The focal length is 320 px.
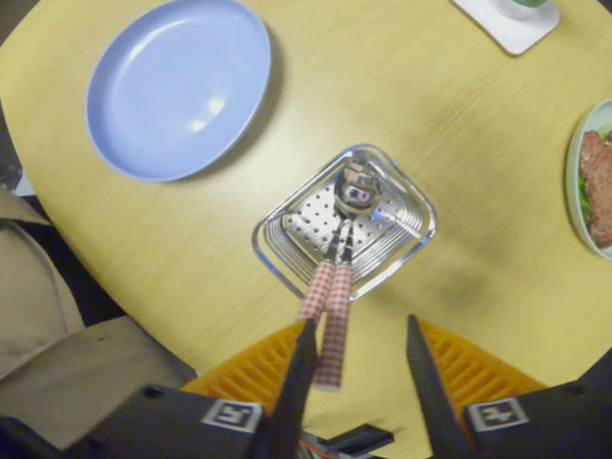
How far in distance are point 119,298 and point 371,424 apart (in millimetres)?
362

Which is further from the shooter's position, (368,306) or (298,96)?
(368,306)

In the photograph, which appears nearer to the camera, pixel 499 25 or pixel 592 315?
pixel 499 25

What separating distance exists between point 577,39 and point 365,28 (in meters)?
0.271

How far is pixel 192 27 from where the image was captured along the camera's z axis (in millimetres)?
268

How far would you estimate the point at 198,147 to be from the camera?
0.289 m

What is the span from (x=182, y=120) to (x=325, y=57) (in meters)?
0.160

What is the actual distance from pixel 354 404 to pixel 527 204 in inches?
12.99

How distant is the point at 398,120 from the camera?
0.905ft

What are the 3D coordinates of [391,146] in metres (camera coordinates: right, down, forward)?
(0.077, -0.088, 0.282)

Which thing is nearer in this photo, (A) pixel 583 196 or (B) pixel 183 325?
(A) pixel 583 196

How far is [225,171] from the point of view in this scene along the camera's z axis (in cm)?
30.4

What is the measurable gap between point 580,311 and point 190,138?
0.507m

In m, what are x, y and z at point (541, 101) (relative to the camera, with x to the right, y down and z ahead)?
(0.241, -0.152, 0.246)

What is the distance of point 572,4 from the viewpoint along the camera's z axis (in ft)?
0.659

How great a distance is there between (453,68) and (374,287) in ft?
0.863

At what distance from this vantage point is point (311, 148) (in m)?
0.291

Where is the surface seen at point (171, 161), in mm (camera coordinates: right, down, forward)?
(-136, -72, 294)

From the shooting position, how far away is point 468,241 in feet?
0.950

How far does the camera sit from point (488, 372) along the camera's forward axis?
8.6 cm

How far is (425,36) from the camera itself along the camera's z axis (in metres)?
0.252
